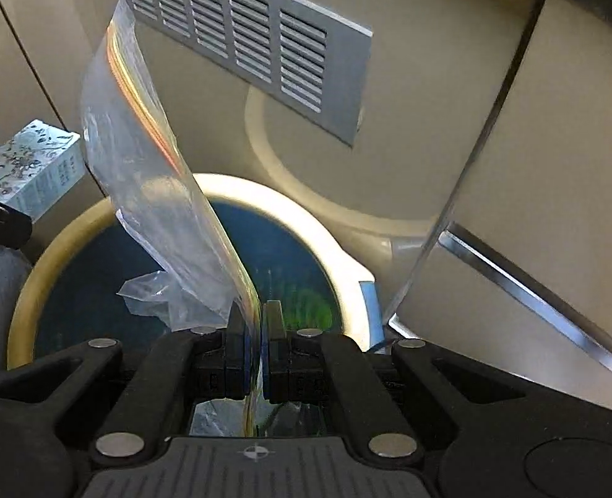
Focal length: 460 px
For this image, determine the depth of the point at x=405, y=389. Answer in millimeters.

85 mm

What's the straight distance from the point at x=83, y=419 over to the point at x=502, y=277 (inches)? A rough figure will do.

9 in

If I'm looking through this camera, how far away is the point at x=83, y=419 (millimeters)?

67 mm

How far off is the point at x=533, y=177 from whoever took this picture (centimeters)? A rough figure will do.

17 cm

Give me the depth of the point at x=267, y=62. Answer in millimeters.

247 mm

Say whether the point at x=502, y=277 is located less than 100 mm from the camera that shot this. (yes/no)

No

